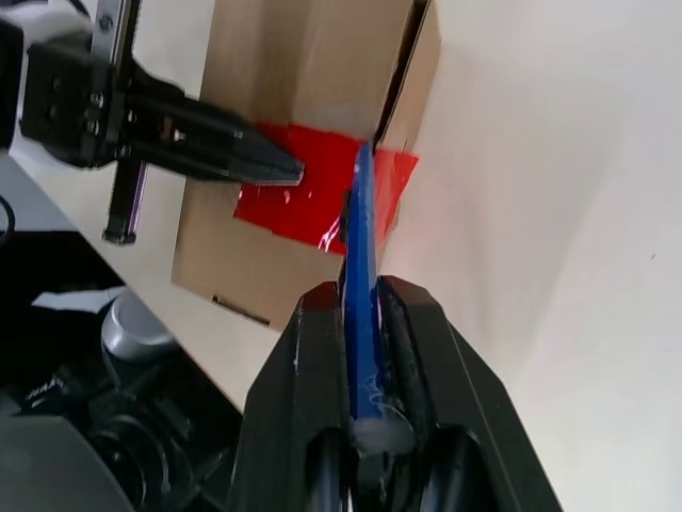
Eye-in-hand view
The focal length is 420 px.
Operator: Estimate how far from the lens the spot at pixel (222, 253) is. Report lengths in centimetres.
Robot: 20 cm
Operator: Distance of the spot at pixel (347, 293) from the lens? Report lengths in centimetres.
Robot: 8 cm
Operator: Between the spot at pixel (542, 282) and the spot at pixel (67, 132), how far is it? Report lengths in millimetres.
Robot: 225 mm
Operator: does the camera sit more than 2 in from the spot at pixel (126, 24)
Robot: yes
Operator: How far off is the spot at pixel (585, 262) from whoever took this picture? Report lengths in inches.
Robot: 8 in
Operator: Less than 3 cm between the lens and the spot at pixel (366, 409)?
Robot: no
